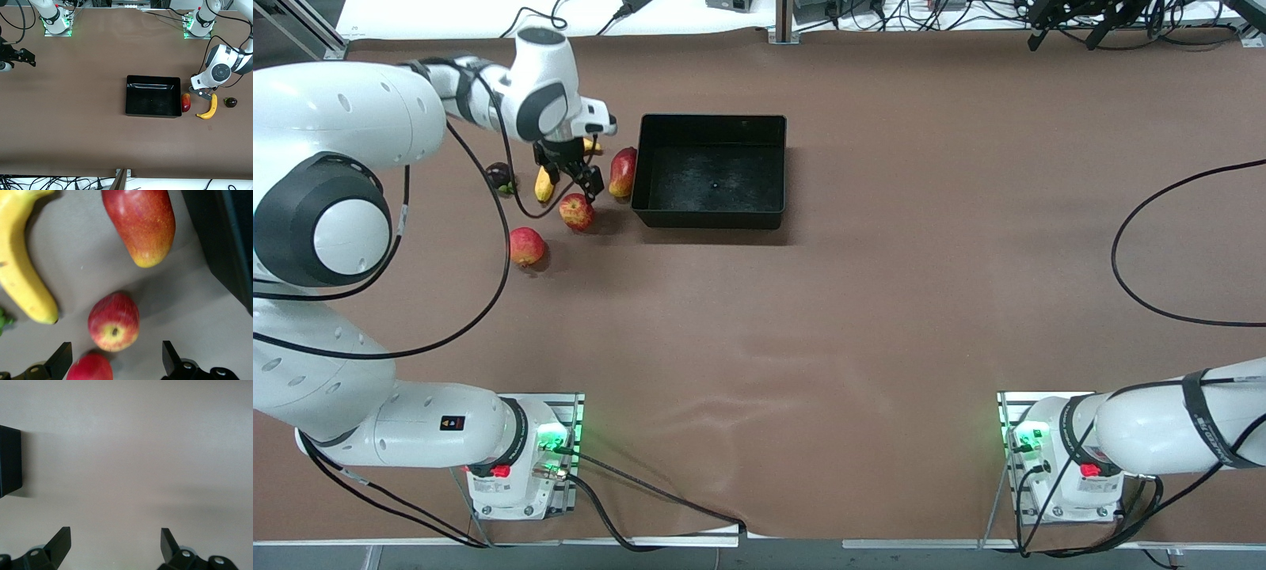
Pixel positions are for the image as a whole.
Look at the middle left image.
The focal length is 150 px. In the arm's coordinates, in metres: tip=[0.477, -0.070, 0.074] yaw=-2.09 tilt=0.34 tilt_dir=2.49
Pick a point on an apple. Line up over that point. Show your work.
Apple: pixel (113, 321)
Spot straight below the gripper: (120, 330)
Offset right in the picture ≈ -0.006 m
Offset up in the picture ≈ 0.011 m
Picture right, in the arm's axes = (cos(yaw), sin(yaw)) = (cos(-2.09), sin(-2.09)) = (-0.496, -0.868)
Picture up, in the arm's axes = (-sin(yaw), cos(yaw)) = (0.868, -0.496)
Move = offset right × picture right + offset up × picture up = -0.006 × (-0.496, -0.868) + 0.011 × (0.868, -0.496) = (0.013, 0.000) m
Target = tip + move = (0.477, -0.070) + (0.013, 0.000) = (0.490, -0.070) m
Distance to move = √(0.013² + 0.000²) = 0.013 m
Lined up already (within 0.02 m)? 0.013 < 0.02, so yes
